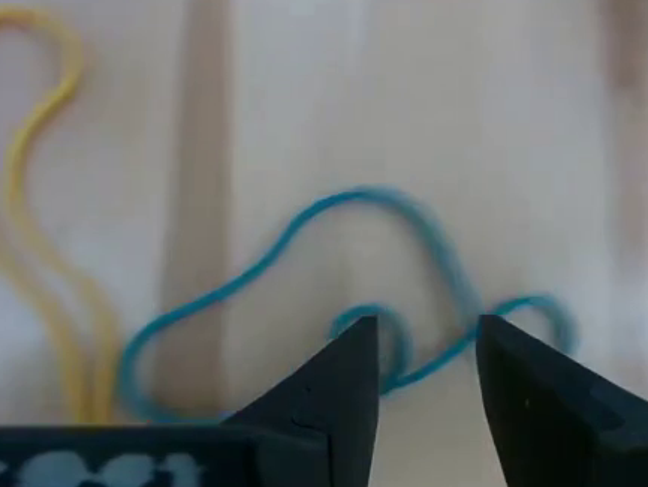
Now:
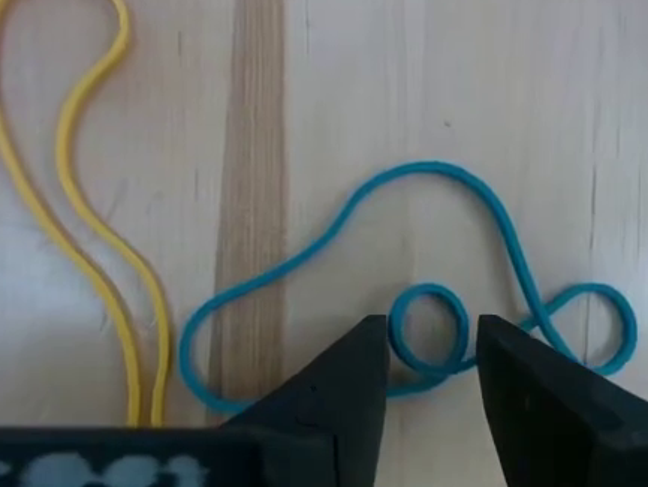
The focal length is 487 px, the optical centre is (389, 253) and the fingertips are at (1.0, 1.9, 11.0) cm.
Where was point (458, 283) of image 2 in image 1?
[395, 299]
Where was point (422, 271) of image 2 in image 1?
[360, 289]
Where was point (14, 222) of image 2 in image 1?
out of view
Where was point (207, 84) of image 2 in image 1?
[153, 120]
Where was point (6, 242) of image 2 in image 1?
out of view
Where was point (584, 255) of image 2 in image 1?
[516, 271]
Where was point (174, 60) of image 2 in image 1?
[121, 97]
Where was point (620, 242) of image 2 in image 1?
[550, 258]
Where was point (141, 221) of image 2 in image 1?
[89, 246]
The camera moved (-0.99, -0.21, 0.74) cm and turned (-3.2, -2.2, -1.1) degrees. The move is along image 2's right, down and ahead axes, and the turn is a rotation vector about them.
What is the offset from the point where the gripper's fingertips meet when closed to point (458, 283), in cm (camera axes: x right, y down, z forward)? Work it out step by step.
Match in image 1: (395, 299)
Lens distortion: small
Without the rotation = (395, 299) rotated by (3.2, 2.2, 1.1) degrees = (413, 272)
Shift in x = 413 - 458 = -45 px
Pixels from centre = 413 - 389 = 24 px
Depth = (focal length * move right - pixels from centre * move ahead) / shift = (487 * (-0.99) - 24 * 0.74) / (-45) = (-482.13 - 17.76) / (-45) = -499.89 / (-45) = 11.1 cm
Right of the camera = (x - centre x) * depth / focal length = (458 - 389) * 11.1 / 487 = 1.6 cm
Down from the camera = (y - centre y) * depth / focal length = (283 - 253) * 11.1 / 487 = 0.7 cm
Offset = (right, down, depth) - fingertips = (1.6, 0.7, 11.1) - (1.0, 1.9, 11.0) = (0.6, -1.2, 0.1) cm
If I closed now, would that point be between the fingertips? maybe
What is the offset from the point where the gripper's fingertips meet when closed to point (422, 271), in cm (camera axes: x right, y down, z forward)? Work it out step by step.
Match in image 1: (360, 289)
Lens distortion: small
Without the rotation = (360, 289) rotated by (3.2, 2.2, 1.1) degrees = (378, 261)
Shift in x = 378 - 422 = -44 px
Pixels from centre = 378 - 389 = -11 px
Depth = (focal length * move right - pixels from centre * move ahead) / shift = (487 * (-0.99) - (-11) * 0.74) / (-44) = (-482.13 - (-8.14)) / (-44) = -473.99 / (-44) = 10.8 cm
Right of the camera = (x - centre x) * depth / focal length = (422 - 389) * 10.8 / 487 = 0.7 cm
Down from the camera = (y - centre y) * depth / focal length = (271 - 253) * 10.8 / 487 = 0.4 cm
Offset = (right, down, depth) - fingertips = (0.7, 0.4, 10.8) - (1.0, 1.9, 11.0) = (-0.3, -1.5, -0.2) cm
If I closed now, would that point be between the fingertips? maybe
